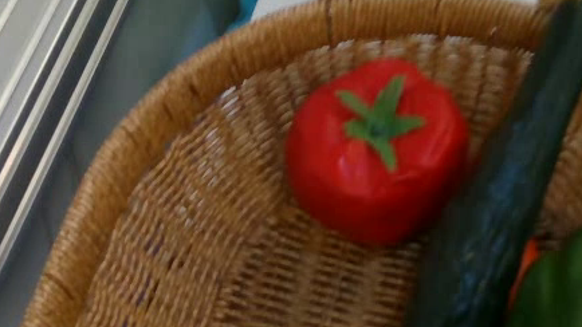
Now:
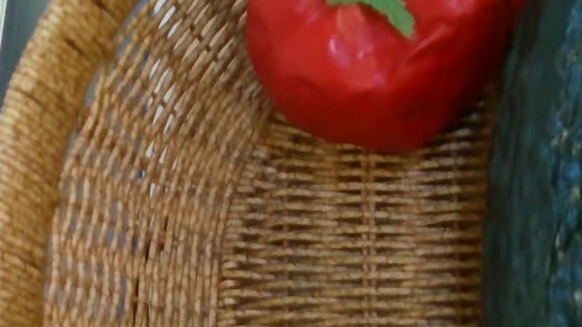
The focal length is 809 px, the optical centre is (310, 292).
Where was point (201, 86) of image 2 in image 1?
[243, 163]
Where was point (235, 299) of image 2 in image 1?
[224, 315]
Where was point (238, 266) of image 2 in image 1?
[232, 292]
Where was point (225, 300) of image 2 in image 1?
[217, 314]
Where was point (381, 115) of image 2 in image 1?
[361, 215]
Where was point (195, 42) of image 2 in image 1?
[247, 133]
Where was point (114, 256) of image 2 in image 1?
[148, 259]
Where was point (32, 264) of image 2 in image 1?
[97, 245]
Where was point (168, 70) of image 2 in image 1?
[223, 146]
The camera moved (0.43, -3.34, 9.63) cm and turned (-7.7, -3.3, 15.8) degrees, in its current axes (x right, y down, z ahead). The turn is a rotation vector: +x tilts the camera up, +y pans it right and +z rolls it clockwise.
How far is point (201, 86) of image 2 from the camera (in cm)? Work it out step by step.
In image 1: (243, 163)
Lens distortion: small
Corrected for the turn = (243, 163) rotated by (7.7, 3.3, -15.8) degrees = (239, 68)
Disparity in x = 239 - 201 = 38 px
Pixels from centre = 239 - 310 = -71 px
Depth = (focal length · move right - pixels from centre · move ahead) / disparity = (809 · 0.43 - (-71) · 9.63) / 38 = (347.87 - (-683.73)) / 38 = 1031.6 / 38 = 27.1 cm
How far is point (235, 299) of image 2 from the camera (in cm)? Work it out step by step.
In image 1: (224, 315)
Lens distortion: small
Corrected for the turn = (224, 315) rotated by (7.7, 3.3, -15.8) degrees = (265, 224)
Disparity in y = 224 - 299 = -75 px
Pixels from centre = 224 - 292 = -68 px
Depth = (focal length · move down - pixels from centre · move ahead) / disparity = (809 · (-3.34) - (-68) · 9.63) / (-75) = (-2702.06 - (-654.84)) / (-75) = -2047.22 / (-75) = 27.3 cm
